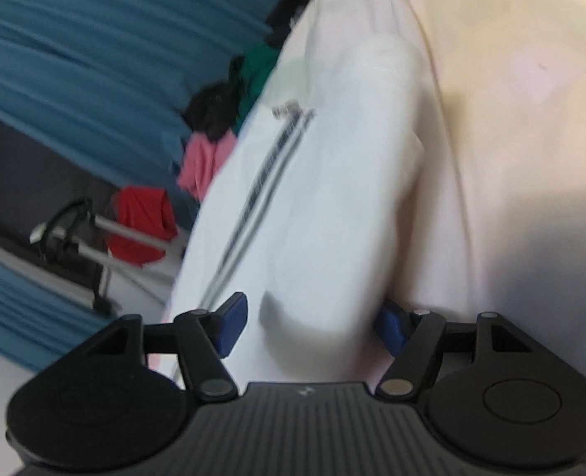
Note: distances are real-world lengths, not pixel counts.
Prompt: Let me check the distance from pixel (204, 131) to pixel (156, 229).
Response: They're about 0.47 meters apart.

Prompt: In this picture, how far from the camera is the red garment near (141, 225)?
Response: Its depth is about 1.23 meters.

